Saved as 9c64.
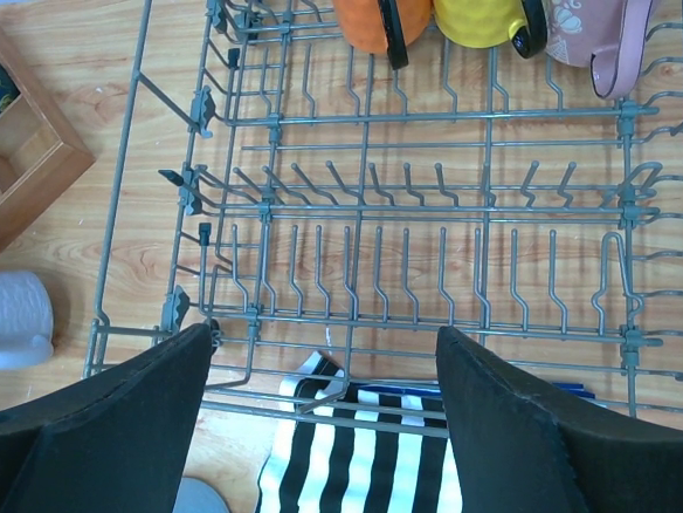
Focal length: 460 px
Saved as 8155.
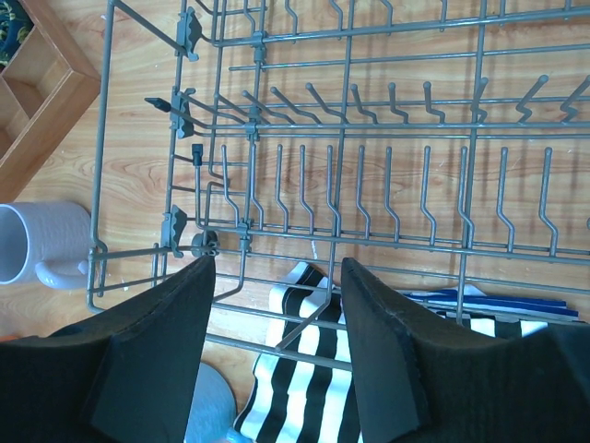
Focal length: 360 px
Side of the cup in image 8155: left.
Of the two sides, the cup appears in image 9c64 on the left.
